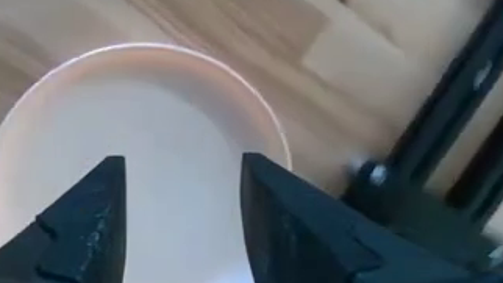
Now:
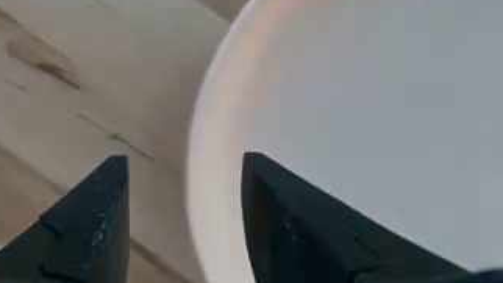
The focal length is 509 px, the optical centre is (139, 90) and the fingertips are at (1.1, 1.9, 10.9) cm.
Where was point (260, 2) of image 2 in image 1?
[13, 115]
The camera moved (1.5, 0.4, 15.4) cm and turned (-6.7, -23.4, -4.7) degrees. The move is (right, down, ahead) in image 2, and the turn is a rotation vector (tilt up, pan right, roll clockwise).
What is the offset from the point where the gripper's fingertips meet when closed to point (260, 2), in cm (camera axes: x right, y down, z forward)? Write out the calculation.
Same point in image 1: (13, 115)
Lens distortion: small
Without the rotation = (13, 115) rotated by (6.7, 23.4, 4.7) degrees = (225, 53)
Parallax in y = 53 - 2 = 51 px
Pixels from centre = 53 - 90 = -37 px
Depth = (focal length * move down - pixels from centre * move ahead) / parallax = (509 * 0.4 - (-37) * 15.4) / 51 = (203.6 - (-569.8)) / 51 = 773.4 / 51 = 15.2 cm
Right of the camera = (x - centre x) * depth / focal length = (260 - 139) * 15.2 / 509 = 3.6 cm
Down from the camera = (y - centre y) * depth / focal length = (2 - 90) * 15.2 / 509 = -2.6 cm
From the fingertips = (right, down, depth) - fingertips = (3.6, -2.6, 15.2) - (1.1, 1.9, 10.9) = (2.5, -4.5, 4.3) cm
Between the fingers? no
